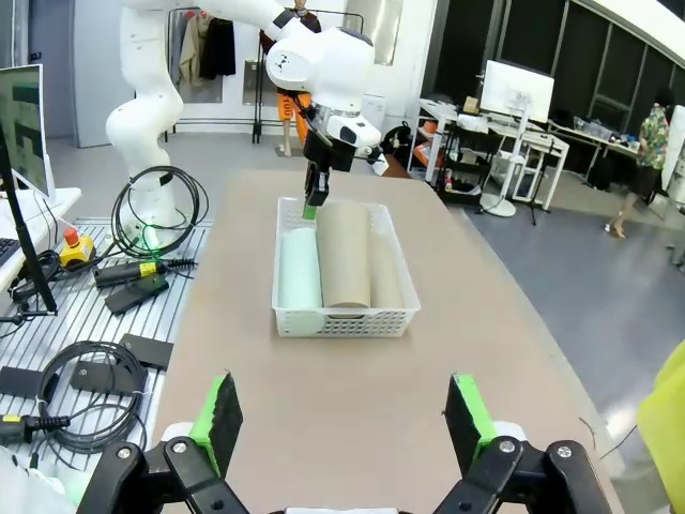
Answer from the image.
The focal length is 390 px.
Looking at this photo, is the spot at pixel column 558, row 304 farther from the camera than the spot at pixel column 374, row 149?

yes

If you measured from the camera, would the spot at pixel column 211, row 146 or the spot at pixel column 384, row 341 be closer?

the spot at pixel column 384, row 341

the depth at the spot at pixel column 589, row 80, in feet?

12.6 feet

Give me the range from the camera to the spot at pixel column 667, row 193. [feet]

13.5 feet

need distance the spot at pixel column 211, row 146 to the spot at pixel column 374, row 149
[feet]

11.2 feet

distance the spot at pixel column 383, row 14 and the spot at pixel column 384, row 341
[feet]

13.1 feet

Say the depth of the spot at pixel column 383, row 14. [feet]

11.3 feet

